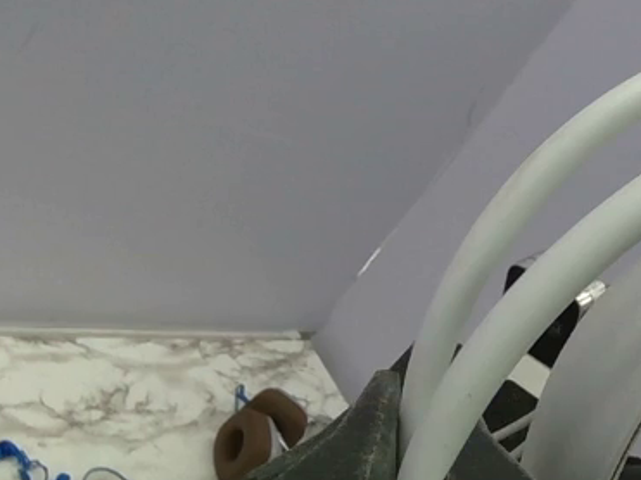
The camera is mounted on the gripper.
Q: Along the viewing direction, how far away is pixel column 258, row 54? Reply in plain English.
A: Maybe 29.1 inches.
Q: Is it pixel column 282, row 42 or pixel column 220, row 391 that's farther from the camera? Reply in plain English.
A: My answer is pixel column 220, row 391.
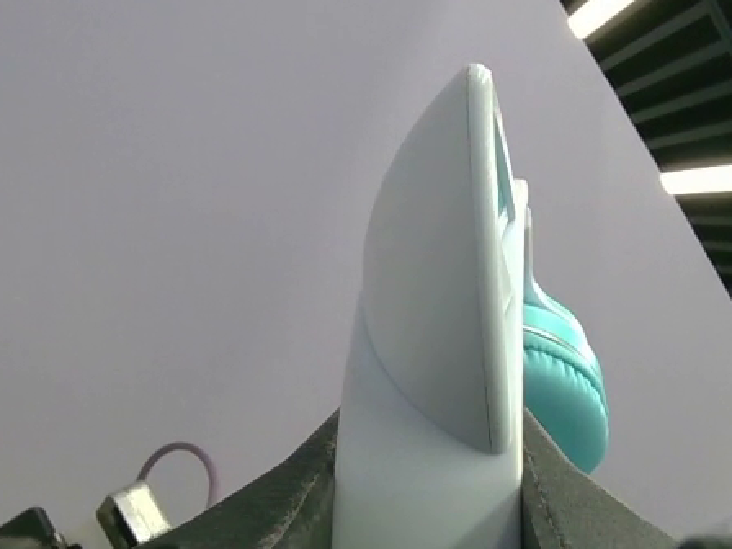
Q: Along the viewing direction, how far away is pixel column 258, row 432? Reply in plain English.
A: Maybe 33.7 inches.
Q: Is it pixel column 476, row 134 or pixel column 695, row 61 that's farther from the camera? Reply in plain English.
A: My answer is pixel column 695, row 61.
